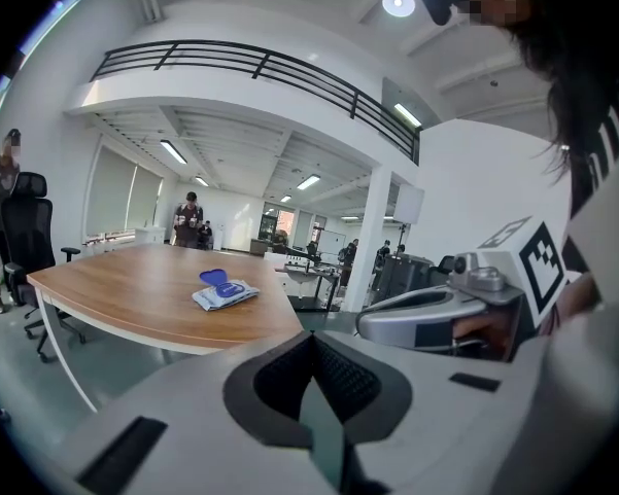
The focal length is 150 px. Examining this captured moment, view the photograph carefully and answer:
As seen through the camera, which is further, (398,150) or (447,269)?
(398,150)

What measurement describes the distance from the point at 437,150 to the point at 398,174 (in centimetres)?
98.9

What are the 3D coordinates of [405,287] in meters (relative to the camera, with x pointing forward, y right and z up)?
(1.680, 1.161, -0.482)

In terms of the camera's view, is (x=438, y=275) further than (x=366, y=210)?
No

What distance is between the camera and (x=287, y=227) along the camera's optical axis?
205.34 inches

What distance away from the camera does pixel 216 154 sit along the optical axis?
317.0 centimetres

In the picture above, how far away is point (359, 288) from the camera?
2.26 m

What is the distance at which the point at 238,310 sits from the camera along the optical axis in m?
0.42

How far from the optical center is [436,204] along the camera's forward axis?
2098 millimetres

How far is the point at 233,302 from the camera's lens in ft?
1.48

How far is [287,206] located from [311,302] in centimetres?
359.4

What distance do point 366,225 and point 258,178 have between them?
3719 mm

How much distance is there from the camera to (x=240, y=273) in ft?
2.61

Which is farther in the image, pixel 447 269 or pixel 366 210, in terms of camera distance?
pixel 366 210

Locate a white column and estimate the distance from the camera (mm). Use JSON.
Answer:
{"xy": [376, 236], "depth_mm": 2222}

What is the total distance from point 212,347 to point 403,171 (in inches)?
121.84

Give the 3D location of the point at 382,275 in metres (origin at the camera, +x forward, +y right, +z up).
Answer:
(2.006, 1.006, -0.380)

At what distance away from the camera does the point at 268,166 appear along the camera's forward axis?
11.550 feet
